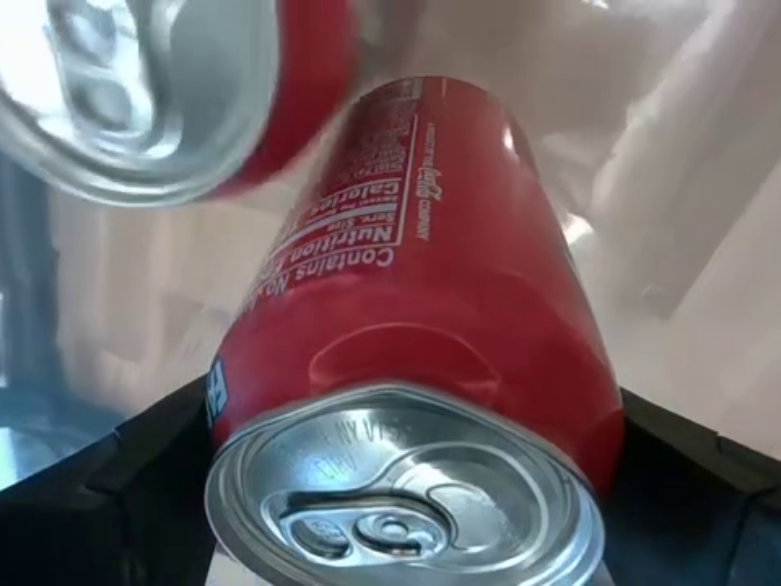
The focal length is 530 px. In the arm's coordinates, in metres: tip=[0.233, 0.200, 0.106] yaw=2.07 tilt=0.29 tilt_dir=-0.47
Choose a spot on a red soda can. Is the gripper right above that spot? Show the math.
Red soda can: at (414, 401)
Where the gripper would land: (399, 390)
Offset right in the picture ≈ 0.006 m
Offset up in the picture ≈ 0.028 m, after correcting for the viewing angle (in raw pixels, the point is below the landing spot)
Picture right, in the arm's axes = (cos(yaw), sin(yaw)) = (cos(2.07), sin(2.07)) = (-0.479, 0.878)
Picture up, in the arm's axes = (-sin(yaw), cos(yaw)) = (-0.878, -0.479)
Move = offset right × picture right + offset up × picture up = 0.006 × (-0.479, 0.878) + 0.028 × (-0.878, -0.479) = (-0.027, -0.008) m
Target = tip + move = (0.233, 0.200) + (-0.027, -0.008) = (0.206, 0.192) m
Distance to move = √((-0.027)² + (-0.008)²) = 0.028 m
Lined up (within 0.02 m)? 0.028 ≥ 0.02, so no
